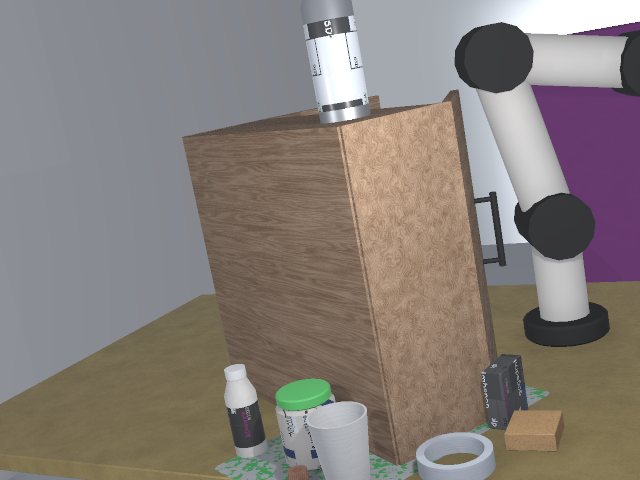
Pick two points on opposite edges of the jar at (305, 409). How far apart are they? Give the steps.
Actual size ≈ 11.4 cm
Edges: (305, 379), (305, 465)
Size in pixels = 465 − 379 = 86 px
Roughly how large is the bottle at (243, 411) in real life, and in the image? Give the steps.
Actual size ≈ 13.4 cm
Edges: (234, 365), (253, 456)
Size in pixels = √((253 − 234)² + (456 − 365)²) = 93 px
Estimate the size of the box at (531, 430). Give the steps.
Actual size ≈ 7.0 cm
Edges: (506, 430), (562, 430)
Size in pixels = 562 − 506 = 56 px
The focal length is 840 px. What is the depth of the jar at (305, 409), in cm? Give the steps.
Depth = focal length × actual size ÷ size in pixels = 840 × 11.4 ÷ 86 = 111.3 cm
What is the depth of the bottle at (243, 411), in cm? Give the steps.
Depth = focal length × actual size ÷ size in pixels = 840 × 13.4 ÷ 93 = 121.0 cm
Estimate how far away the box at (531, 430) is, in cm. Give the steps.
Depth = focal length × actual size ÷ size in pixels = 840 × 7.0 ÷ 56 = 105.0 cm
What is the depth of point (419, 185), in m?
1.071
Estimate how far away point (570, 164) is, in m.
2.308
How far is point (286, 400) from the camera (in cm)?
110.4
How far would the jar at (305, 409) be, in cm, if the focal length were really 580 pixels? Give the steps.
Depth = focal length × actual size ÷ size in pixels = 580 × 11.4 ÷ 86 = 76.9 cm
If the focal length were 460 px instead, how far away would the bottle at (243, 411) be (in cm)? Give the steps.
Depth = focal length × actual size ÷ size in pixels = 460 × 13.4 ÷ 93 = 66.3 cm
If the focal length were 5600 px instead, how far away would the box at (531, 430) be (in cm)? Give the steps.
Depth = focal length × actual size ÷ size in pixels = 5600 × 7.0 ÷ 56 = 700.0 cm
